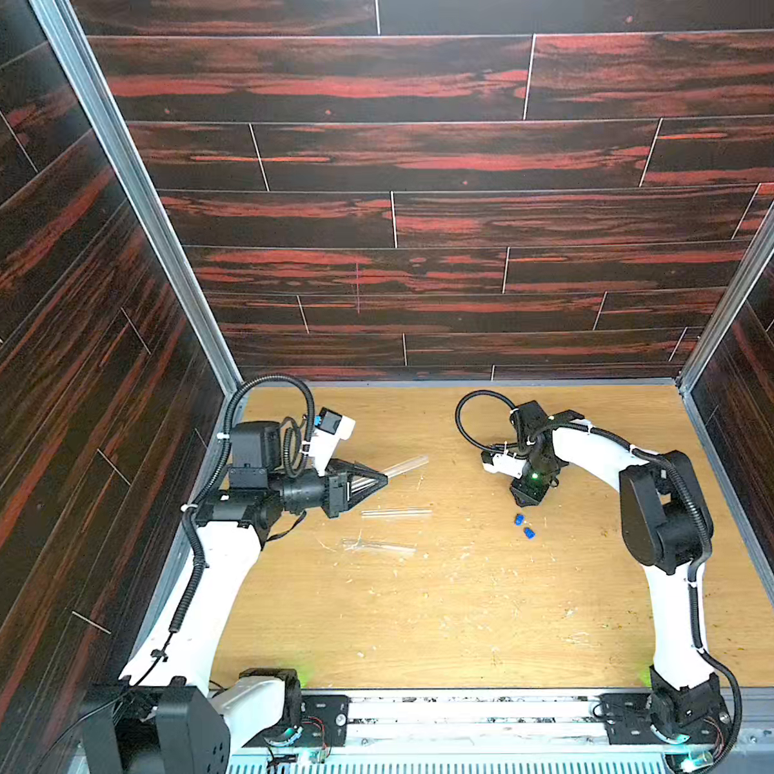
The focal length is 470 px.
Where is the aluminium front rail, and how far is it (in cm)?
(416, 731), 75.1 cm
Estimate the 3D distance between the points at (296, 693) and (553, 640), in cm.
43.5
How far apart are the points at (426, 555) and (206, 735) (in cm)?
54.8
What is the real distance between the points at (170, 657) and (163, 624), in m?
0.04
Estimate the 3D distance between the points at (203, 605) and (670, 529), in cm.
52.6
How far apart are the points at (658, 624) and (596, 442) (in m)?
0.26
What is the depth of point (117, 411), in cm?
82.0
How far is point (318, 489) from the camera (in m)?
0.66
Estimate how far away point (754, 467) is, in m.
0.99
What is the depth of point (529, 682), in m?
0.79
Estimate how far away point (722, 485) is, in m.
1.08
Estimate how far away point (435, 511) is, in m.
0.98
